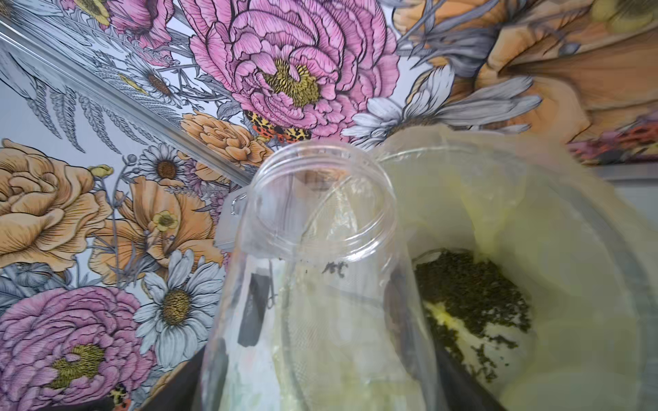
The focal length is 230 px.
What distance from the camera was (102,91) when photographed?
542 millimetres

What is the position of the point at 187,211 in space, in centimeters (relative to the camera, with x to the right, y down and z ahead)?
(-42.1, -0.9, 71.3)

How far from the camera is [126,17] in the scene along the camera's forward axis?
1.176 feet

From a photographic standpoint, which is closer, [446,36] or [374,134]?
[446,36]

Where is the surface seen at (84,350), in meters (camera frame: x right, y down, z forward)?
(-0.578, 0.306, 0.556)

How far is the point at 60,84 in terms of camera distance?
0.51 m

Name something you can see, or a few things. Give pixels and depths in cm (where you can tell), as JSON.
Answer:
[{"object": "clear jar", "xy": [321, 249]}, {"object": "tea leaves", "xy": [473, 295], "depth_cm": 37.5}]

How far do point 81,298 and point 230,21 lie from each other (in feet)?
2.19

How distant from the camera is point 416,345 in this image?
2.94 inches

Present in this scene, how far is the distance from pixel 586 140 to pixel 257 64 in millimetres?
505

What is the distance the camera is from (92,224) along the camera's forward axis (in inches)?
21.99

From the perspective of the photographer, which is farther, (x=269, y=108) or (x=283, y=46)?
(x=269, y=108)

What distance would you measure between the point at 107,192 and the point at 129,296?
26.0 cm

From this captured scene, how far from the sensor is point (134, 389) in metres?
0.63

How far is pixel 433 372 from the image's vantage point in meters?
0.08

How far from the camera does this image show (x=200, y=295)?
0.75 meters

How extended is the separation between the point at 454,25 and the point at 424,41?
0.03 metres
